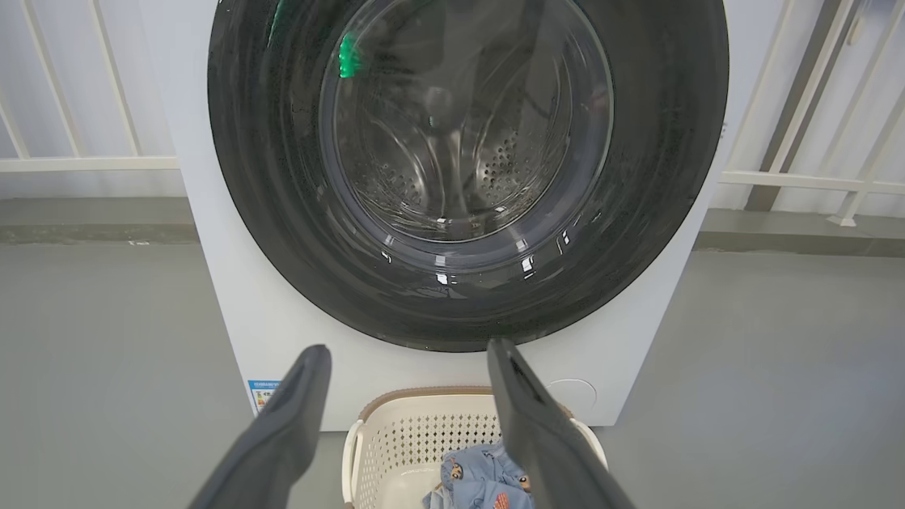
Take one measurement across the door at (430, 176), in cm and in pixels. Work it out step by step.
Actual size ≈ 46.5 cm
Endpoints: (223, 176), (705, 176)
Size in pixels = 705 − 223 = 482 px
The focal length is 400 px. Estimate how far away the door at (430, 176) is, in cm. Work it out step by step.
Depth = focal length × actual size ÷ size in pixels = 400 × 46.5 ÷ 482 = 38.6 cm
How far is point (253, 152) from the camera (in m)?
0.37
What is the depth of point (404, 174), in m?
0.46
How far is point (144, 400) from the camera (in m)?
0.69
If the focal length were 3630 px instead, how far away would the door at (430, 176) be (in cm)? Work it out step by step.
Depth = focal length × actual size ÷ size in pixels = 3630 × 46.5 ÷ 482 = 350.2 cm
